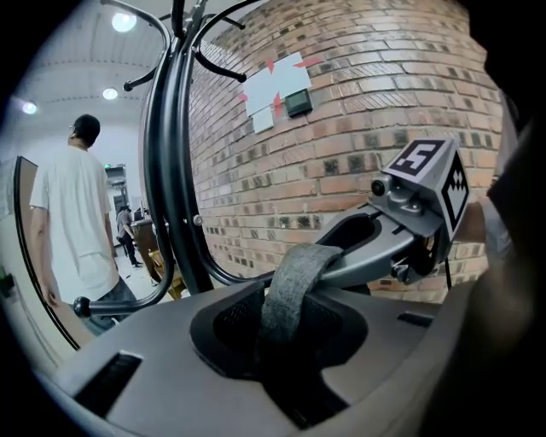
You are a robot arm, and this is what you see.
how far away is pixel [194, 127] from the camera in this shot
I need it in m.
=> Approximately 0.695 m
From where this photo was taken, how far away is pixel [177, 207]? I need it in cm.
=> Approximately 11.0 cm
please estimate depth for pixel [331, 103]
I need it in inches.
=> Approximately 12.1 in
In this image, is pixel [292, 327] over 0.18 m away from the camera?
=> Nope
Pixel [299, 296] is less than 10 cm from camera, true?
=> Yep
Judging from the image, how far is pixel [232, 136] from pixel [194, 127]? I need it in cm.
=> Approximately 45.3 cm
